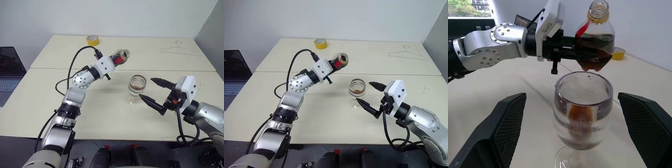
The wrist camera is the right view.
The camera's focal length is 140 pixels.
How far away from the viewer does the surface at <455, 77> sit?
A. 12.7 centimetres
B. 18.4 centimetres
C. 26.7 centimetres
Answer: C
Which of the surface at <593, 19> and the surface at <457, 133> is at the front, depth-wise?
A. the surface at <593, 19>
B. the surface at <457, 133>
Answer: A
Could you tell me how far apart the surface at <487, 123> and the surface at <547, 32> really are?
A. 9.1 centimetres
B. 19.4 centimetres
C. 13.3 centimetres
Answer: B
